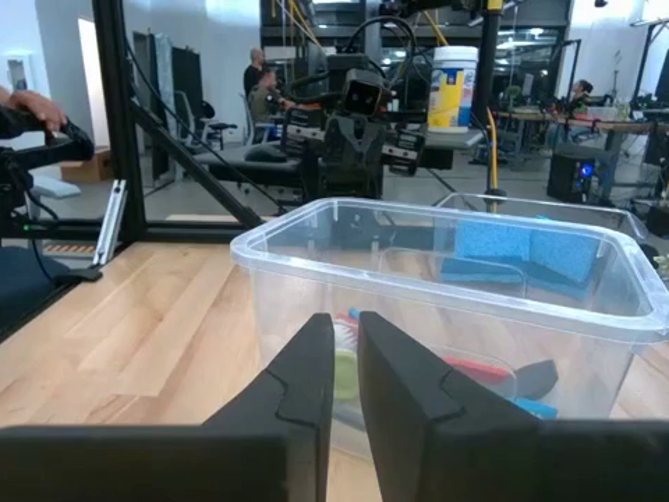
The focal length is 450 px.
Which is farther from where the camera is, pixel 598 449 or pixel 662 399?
pixel 662 399

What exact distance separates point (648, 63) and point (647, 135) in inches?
34.60

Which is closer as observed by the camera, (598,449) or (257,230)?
(598,449)

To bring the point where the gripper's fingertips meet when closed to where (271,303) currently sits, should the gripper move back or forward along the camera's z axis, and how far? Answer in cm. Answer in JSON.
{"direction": "forward", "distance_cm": 18.6}

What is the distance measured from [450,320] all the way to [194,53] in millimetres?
6397

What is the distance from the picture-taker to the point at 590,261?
14.19 inches

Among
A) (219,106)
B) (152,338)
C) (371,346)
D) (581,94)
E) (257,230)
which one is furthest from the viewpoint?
(219,106)

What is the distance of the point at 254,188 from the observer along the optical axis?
1.237 metres

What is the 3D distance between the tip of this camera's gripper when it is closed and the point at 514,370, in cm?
16.1

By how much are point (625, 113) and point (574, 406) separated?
18.601ft

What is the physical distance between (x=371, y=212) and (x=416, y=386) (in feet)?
1.188

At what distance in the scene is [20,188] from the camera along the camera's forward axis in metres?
0.768

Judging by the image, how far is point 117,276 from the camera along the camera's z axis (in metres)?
0.616

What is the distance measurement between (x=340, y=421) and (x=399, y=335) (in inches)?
10.03

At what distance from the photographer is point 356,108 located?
58.9cm

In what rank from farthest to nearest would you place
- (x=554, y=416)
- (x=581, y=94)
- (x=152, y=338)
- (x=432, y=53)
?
(x=581, y=94) > (x=432, y=53) > (x=152, y=338) > (x=554, y=416)

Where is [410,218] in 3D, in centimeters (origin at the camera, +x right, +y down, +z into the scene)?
(6.7, -3.0, 41.2)

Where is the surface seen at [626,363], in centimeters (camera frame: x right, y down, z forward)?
(13.6, 5.2, 21.8)

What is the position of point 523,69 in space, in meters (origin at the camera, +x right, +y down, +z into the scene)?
(2.226, -2.155, 5.475)

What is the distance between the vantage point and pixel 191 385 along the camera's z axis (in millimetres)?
392

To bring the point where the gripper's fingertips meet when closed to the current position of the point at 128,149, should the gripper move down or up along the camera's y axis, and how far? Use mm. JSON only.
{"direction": "up", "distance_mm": 184}

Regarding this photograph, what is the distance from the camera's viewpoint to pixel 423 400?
0.066 m

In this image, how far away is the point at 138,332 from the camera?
47.4 centimetres

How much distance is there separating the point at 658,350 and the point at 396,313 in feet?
1.255

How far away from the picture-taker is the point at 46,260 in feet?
2.225

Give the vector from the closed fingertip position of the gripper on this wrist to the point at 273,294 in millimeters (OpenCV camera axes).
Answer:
(-43, 9, 181)

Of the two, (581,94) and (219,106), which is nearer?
(581,94)
